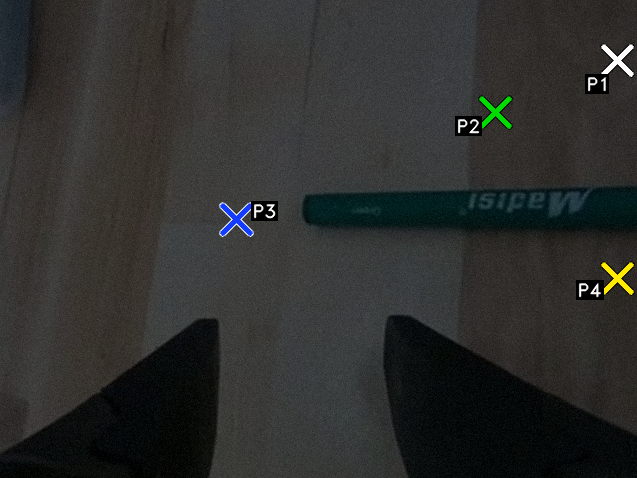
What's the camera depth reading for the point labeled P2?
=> 0.141 m
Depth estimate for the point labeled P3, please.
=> 0.165 m
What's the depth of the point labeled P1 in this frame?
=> 0.132 m
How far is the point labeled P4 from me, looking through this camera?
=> 0.124 m
